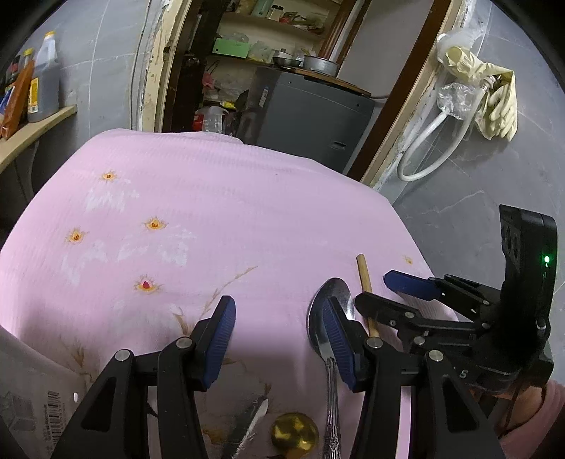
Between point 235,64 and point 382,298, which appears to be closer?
point 382,298

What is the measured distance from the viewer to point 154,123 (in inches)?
16.57

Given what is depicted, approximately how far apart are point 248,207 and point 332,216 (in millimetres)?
92

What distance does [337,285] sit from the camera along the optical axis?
0.153 meters

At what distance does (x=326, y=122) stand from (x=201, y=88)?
2.827 ft

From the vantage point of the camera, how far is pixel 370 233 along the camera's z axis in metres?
0.236

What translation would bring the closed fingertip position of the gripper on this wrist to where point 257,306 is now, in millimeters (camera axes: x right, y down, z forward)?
(-13, 3, 3)

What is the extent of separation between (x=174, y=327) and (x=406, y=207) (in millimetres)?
778

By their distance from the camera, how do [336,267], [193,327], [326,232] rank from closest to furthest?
1. [193,327]
2. [336,267]
3. [326,232]

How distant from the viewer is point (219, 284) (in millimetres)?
133

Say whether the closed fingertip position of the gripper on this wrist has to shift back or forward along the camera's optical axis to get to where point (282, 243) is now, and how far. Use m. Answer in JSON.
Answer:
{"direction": "forward", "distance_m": 0.044}

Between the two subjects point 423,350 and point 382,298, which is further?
point 382,298

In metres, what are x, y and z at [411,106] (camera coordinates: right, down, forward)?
(0.406, -0.426, 0.470)

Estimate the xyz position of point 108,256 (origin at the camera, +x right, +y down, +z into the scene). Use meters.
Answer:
(-0.112, 0.007, 0.111)

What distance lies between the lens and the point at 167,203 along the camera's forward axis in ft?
0.504

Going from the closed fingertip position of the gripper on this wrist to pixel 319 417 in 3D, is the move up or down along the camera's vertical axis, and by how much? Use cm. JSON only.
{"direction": "down", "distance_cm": 6.5}

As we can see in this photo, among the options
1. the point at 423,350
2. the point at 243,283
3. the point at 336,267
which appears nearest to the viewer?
the point at 423,350

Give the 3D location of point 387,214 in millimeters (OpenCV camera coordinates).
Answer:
(158, -45, 287)

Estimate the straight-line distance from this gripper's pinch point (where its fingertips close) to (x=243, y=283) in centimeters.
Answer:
2.7

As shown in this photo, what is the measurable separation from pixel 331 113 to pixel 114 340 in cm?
100.4

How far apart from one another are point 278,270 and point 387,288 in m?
0.111

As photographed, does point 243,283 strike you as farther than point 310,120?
No

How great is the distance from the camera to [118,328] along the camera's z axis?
0.091 meters

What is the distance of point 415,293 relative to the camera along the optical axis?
16.8 cm

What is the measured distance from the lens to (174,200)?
0.519 feet

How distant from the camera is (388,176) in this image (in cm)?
63.8

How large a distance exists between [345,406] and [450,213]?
0.641 metres
